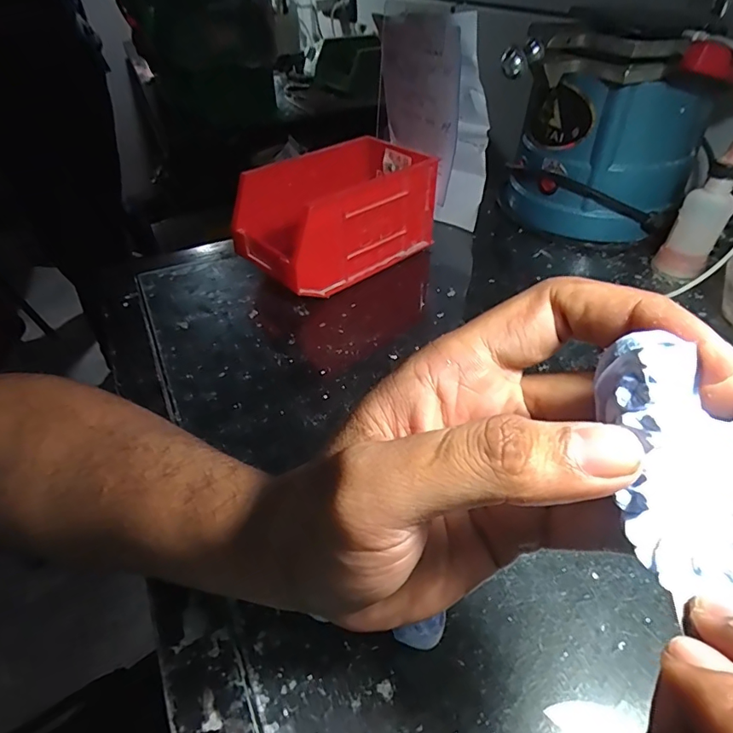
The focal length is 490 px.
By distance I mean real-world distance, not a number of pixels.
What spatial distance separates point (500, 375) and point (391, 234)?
1.070ft

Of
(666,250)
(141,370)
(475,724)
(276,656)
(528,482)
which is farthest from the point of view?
(666,250)

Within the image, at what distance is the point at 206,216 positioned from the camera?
3.250ft

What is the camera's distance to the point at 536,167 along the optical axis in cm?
48.1

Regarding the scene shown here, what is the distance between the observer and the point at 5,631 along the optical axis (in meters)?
1.017

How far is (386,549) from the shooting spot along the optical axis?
0.393 ft

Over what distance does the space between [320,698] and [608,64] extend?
19.03 inches

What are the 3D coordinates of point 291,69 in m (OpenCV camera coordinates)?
(-0.176, -0.692, 1.130)

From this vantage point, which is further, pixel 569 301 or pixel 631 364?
pixel 569 301

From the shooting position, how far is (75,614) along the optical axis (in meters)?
1.058

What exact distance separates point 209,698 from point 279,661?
0.102 feet

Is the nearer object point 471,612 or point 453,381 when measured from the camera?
point 453,381

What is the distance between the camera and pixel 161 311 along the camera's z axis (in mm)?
424

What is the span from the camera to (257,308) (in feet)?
1.383

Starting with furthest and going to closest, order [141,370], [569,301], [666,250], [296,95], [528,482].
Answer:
[296,95], [666,250], [141,370], [569,301], [528,482]

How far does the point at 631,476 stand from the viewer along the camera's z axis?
0.111 m

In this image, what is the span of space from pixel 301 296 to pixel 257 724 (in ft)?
0.968

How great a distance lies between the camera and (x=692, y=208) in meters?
0.408

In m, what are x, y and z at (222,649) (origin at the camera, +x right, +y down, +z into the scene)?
(-0.066, 0.129, 0.222)

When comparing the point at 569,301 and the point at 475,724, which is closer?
the point at 569,301

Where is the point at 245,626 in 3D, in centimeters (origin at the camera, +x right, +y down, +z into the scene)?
(-5.7, 12.2, 22.8)

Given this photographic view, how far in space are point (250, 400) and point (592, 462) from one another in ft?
0.858

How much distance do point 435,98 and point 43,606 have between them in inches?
48.62
